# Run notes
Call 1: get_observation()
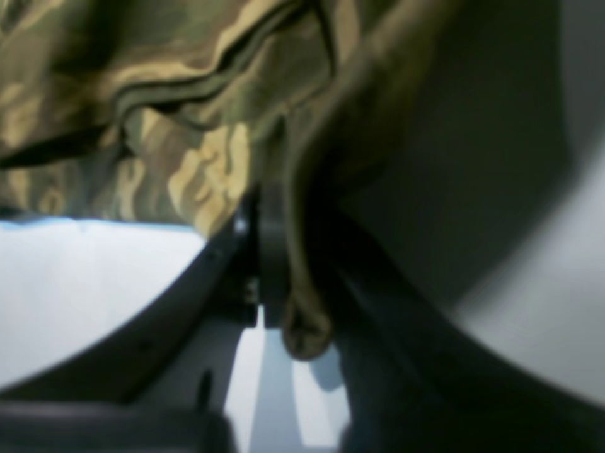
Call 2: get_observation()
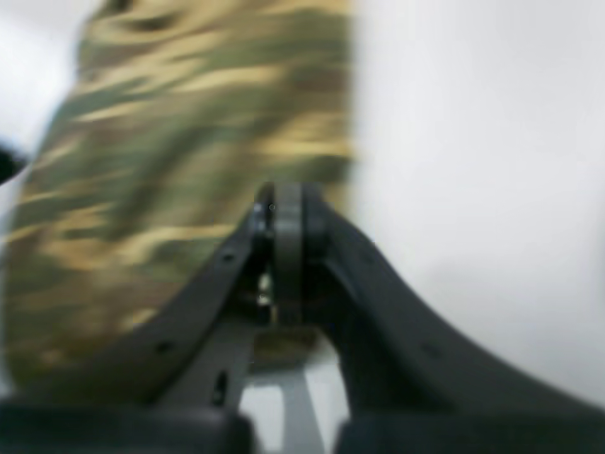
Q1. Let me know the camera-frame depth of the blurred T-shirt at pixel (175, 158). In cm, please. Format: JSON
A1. {"answer_cm": 24.2}

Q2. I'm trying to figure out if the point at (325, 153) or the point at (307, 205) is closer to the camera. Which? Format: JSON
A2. {"answer": "point at (307, 205)"}

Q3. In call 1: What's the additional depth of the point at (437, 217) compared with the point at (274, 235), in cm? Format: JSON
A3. {"answer_cm": 2.9}

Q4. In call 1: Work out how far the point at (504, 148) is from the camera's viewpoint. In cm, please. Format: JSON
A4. {"answer_cm": 10.9}

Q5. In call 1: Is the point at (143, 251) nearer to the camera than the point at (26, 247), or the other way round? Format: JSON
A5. {"answer": "point at (143, 251)"}

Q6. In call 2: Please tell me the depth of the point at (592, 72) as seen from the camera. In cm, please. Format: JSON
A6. {"answer_cm": 16.7}

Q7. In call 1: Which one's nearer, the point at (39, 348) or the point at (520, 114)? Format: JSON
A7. {"answer": "point at (520, 114)"}

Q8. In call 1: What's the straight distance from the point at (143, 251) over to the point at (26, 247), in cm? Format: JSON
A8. {"answer_cm": 17.7}

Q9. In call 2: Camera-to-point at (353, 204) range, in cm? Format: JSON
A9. {"answer_cm": 19.3}

